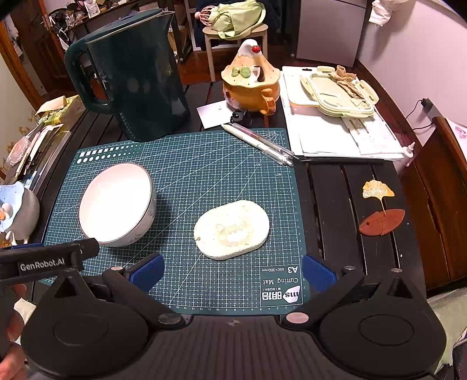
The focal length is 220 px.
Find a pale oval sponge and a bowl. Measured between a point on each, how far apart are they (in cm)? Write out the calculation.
Pale oval sponge: pixel (231, 230), depth ~ 25.8 cm
Bowl: pixel (117, 206), depth ~ 25.0 cm
Offset across the image ~ 14.8 cm
Depth offset = 25.8 - 25.0 = 0.8 cm
Distance = sqrt(offset across the image**2 + depth offset**2) = sqrt(14.8**2 + 0.8**2) = 14.8 cm
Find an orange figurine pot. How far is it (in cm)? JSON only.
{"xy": [250, 79], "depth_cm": 31.5}
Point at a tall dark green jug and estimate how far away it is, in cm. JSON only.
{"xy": [130, 54], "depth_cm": 23.4}
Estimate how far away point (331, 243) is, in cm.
25.7
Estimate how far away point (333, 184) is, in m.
0.30
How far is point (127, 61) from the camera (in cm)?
24.1
